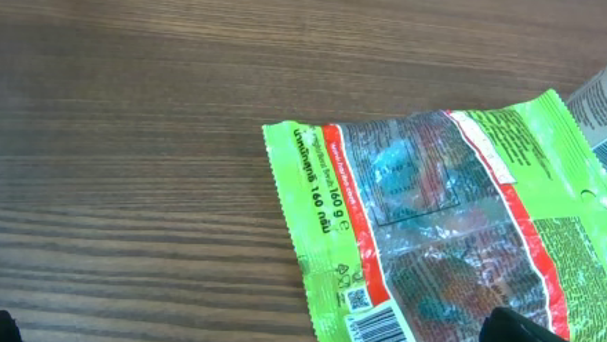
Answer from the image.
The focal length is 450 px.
From the tips of the fingers, how far forward along the approach axis is the green packet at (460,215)? Answer in cm. Roughly is fine. Just the number. -> 11
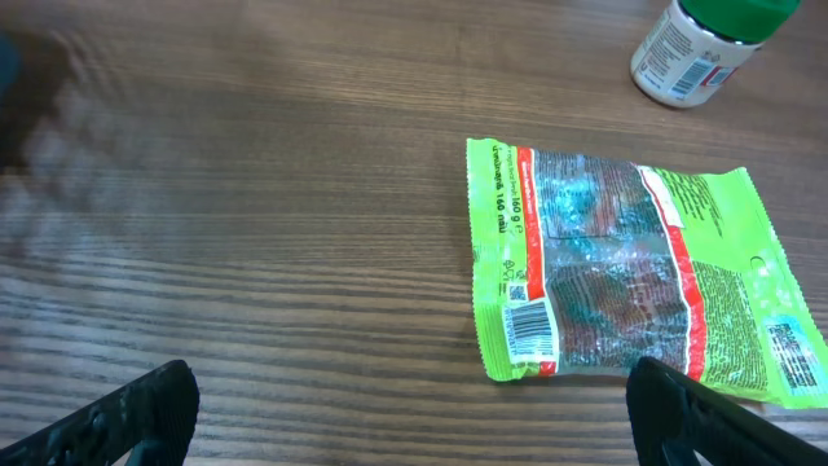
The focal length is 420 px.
From the tips of the fingers, how far forward along the approach axis is the jar at (708,33)? Answer in cm. Roughly is fine. Just the number. -> 23
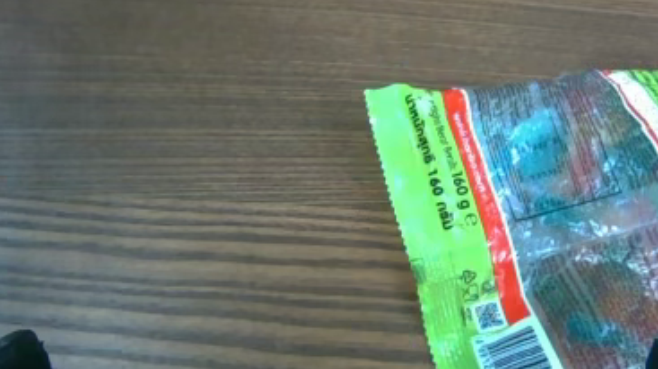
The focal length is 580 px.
From the tips of the fingers, how far forward along the approach axis is the green packet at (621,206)? Answer in cm. Roughly is fine. Just the number. -> 11
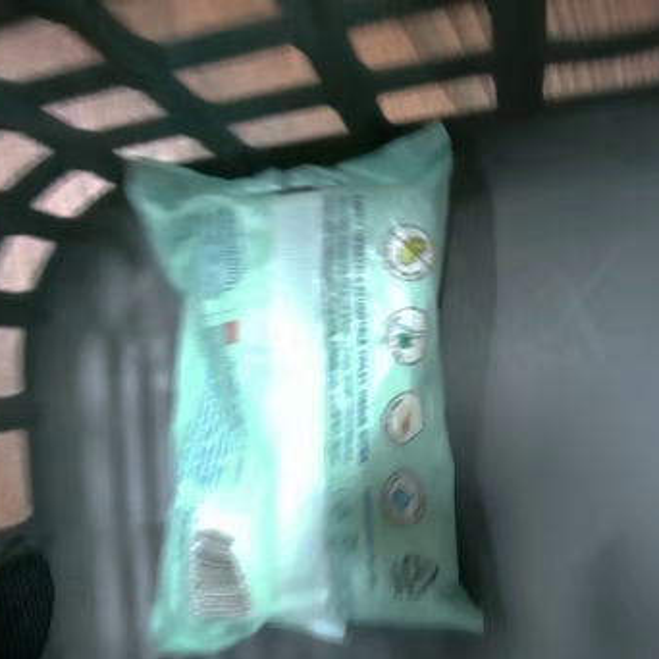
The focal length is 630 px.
From the tips of the fingers, how far forward along the approach axis is the basket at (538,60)? Answer in cm. Roughly is fine. Just the number. -> 7
